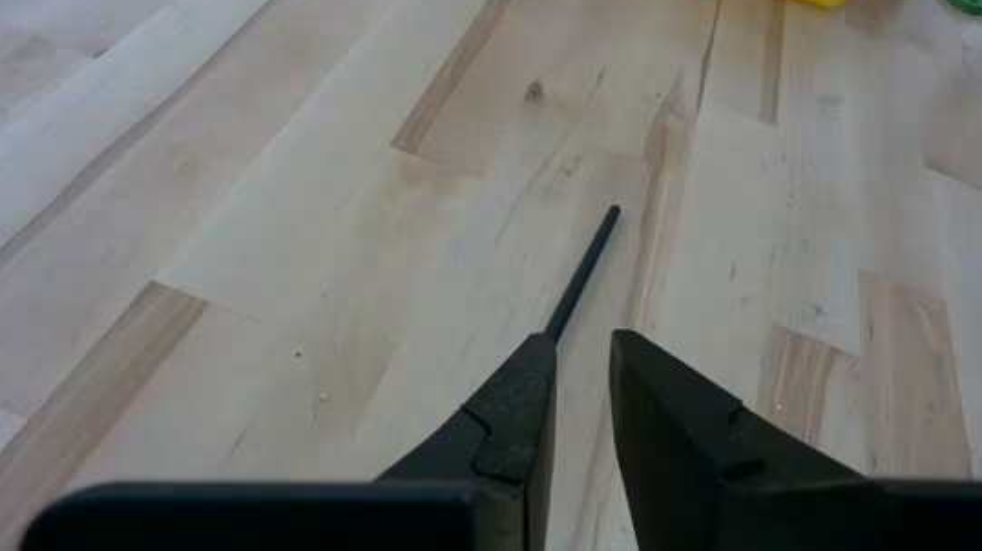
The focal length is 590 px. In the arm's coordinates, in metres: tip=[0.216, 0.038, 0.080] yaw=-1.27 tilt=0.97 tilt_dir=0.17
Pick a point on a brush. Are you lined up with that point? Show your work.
Brush: pixel (583, 274)
Spot straight below the gripper: (507, 481)
Offset right in the picture ≈ 0.028 m
Offset up in the picture ≈ 0.080 m
Picture right, in the arm's axes = (cos(yaw), sin(yaw)) = (cos(-1.27), sin(-1.27)) = (0.296, -0.955)
Picture up, in the arm's axes = (-sin(yaw), cos(yaw)) = (0.955, 0.296)
Move = offset right × picture right + offset up × picture up = 0.028 × (0.296, -0.955) + 0.080 × (0.955, 0.296) = (0.085, -0.003) m
Target = tip + move = (0.216, 0.038) + (0.085, -0.003) = (0.301, 0.035) m
Distance to move = √(0.085² + (-0.003)²) = 0.085 m
Lined up (within 0.02 m)? 0.085 ≥ 0.02, so no
